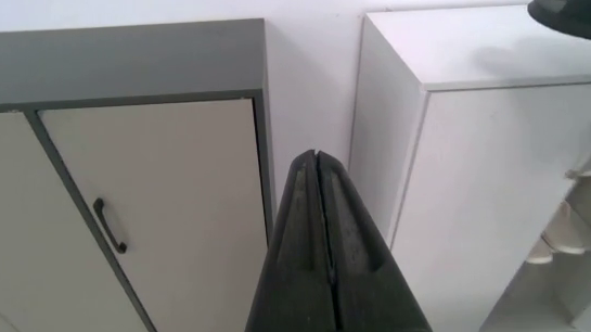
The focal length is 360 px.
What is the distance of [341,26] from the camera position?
1.947ft

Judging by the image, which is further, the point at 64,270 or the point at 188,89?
the point at 64,270

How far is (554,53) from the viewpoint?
0.43 metres

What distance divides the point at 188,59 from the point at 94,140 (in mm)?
148

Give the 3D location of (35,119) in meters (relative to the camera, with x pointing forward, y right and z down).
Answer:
(0.373, -0.280, -0.050)

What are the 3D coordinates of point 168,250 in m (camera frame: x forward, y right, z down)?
(0.514, -0.188, 0.125)

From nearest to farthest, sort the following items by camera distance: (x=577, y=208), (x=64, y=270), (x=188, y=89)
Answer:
(x=188, y=89)
(x=64, y=270)
(x=577, y=208)

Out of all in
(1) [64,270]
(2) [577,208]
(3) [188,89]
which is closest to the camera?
(3) [188,89]

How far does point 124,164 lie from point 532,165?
50.7 cm

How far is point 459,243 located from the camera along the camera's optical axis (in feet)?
1.77

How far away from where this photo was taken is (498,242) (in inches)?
21.35

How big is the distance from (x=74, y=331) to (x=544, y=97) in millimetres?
819

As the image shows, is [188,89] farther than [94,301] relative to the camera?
No

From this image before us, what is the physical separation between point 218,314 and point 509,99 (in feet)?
1.83

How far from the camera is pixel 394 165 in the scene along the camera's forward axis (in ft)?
1.55

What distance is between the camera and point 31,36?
0.54 meters

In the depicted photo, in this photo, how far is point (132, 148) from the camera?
40.4 cm

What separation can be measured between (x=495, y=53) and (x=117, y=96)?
0.44m

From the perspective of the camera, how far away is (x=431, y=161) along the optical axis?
435 mm

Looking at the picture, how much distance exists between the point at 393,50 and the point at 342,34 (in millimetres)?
170

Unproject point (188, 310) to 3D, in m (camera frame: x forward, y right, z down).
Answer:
(0.616, -0.192, 0.259)

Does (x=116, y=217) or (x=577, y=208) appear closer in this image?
(x=116, y=217)

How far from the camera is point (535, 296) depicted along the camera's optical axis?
80.4 cm
